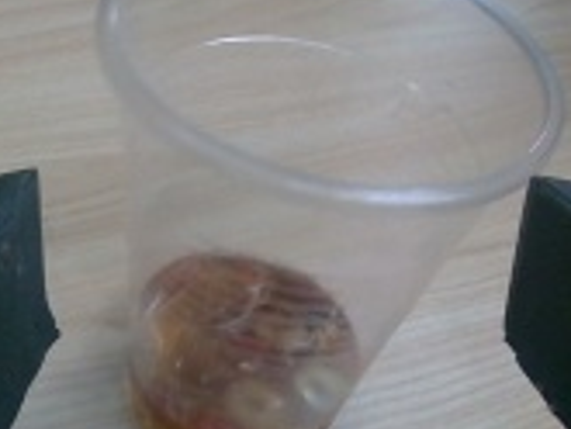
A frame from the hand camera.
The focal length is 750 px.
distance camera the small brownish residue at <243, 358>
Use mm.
136 mm

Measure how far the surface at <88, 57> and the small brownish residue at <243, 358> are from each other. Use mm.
152 mm

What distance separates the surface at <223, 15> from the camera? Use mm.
146 mm

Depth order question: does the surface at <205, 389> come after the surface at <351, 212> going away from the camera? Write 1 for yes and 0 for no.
1

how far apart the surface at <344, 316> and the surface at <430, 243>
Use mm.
21 mm

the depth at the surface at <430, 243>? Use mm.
115 mm

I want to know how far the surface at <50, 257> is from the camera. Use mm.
193 mm

